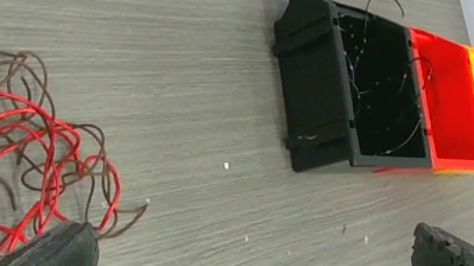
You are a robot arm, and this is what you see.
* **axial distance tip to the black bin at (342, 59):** 27.4 cm
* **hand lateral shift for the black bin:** 6.9 cm to the right
